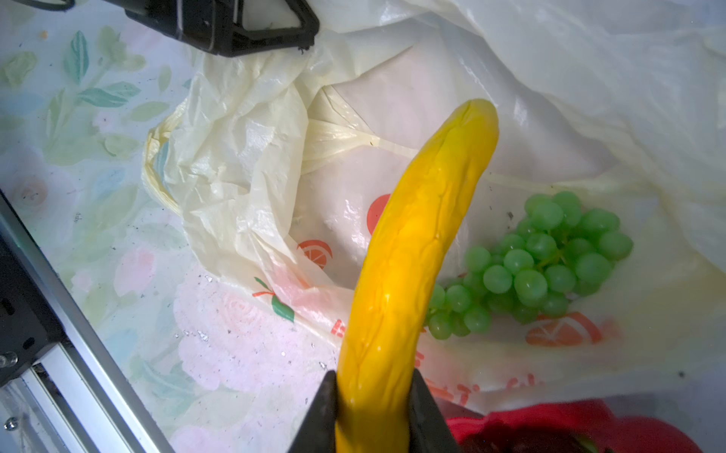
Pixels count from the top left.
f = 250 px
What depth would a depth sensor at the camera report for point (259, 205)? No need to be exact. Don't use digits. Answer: Sixteen centimetres
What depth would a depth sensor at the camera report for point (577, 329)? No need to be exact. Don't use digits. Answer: Seventeen centimetres
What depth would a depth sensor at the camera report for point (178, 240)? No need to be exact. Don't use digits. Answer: Twenty-three centimetres
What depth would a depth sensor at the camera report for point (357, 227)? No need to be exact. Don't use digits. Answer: Twenty-three centimetres
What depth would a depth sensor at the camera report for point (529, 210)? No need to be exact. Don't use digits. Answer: Twenty centimetres
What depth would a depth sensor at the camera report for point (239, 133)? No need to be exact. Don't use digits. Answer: Nineteen centimetres
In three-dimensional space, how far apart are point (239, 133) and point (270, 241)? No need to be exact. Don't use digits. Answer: Eight centimetres
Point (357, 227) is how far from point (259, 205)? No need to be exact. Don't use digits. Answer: Nine centimetres
